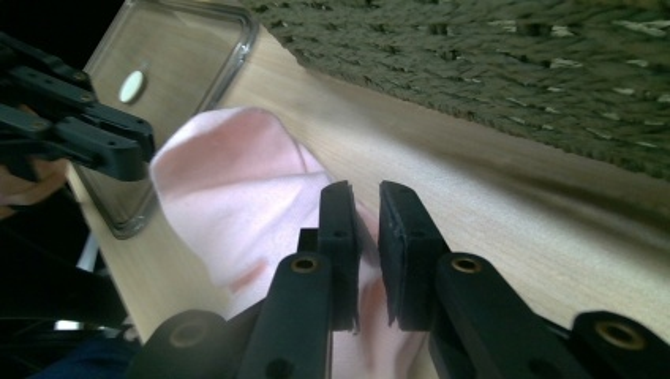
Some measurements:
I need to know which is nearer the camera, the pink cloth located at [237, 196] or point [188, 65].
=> the pink cloth located at [237, 196]
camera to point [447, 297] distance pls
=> ~64 millimetres
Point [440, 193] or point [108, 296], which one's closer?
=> point [440, 193]
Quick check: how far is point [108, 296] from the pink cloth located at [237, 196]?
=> ~458 millimetres
